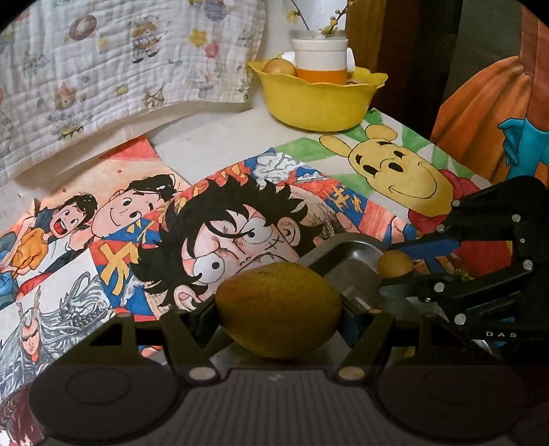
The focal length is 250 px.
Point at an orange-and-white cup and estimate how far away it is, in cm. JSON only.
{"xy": [321, 56], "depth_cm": 28.5}
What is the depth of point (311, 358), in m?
0.17
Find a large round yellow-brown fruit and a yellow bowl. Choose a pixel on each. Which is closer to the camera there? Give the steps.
Large round yellow-brown fruit: at (279, 310), depth ≈ 11.7 cm
Yellow bowl: at (326, 107), depth ≈ 31.7 cm
Comparison: 11.7 < 31.7
Closer: large round yellow-brown fruit
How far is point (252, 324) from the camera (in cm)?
11.9
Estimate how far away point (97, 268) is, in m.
0.20
